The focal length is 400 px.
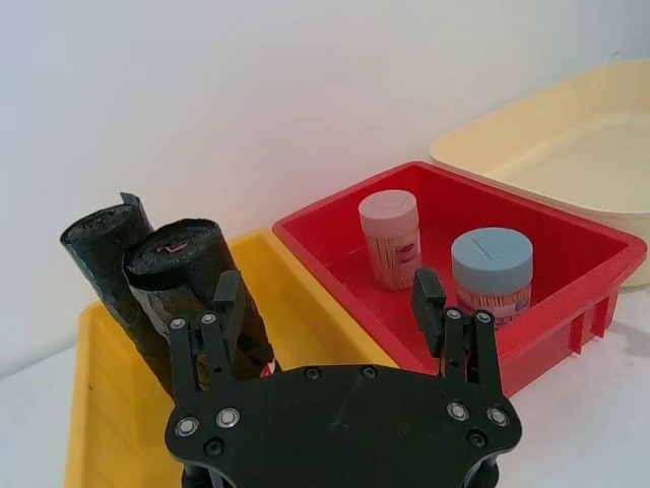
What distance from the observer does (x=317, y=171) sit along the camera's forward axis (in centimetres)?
46.6

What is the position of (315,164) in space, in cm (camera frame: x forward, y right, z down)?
(46.1, -1.3, -8.5)

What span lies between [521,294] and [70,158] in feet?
1.209

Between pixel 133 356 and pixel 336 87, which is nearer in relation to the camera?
pixel 133 356

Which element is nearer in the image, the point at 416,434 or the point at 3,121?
the point at 416,434

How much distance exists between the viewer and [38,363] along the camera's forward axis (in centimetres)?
38.7

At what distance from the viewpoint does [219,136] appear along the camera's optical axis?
0.398 m

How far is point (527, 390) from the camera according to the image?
258 millimetres

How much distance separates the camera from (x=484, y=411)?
0.113 meters

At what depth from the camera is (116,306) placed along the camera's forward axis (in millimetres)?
241

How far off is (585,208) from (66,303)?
0.455 m

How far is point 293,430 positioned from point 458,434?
4.5 centimetres

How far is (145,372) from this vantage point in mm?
342

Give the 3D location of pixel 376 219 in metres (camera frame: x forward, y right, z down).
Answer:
(0.315, 0.039, -0.015)

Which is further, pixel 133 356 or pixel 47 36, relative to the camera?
pixel 133 356

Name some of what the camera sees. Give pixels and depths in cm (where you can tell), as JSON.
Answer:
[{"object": "garbage bag", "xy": [188, 266]}, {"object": "plain roll", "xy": [101, 244], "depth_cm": 22.1}]

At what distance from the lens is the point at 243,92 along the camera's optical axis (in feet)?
1.286

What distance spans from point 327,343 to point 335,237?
0.138 metres
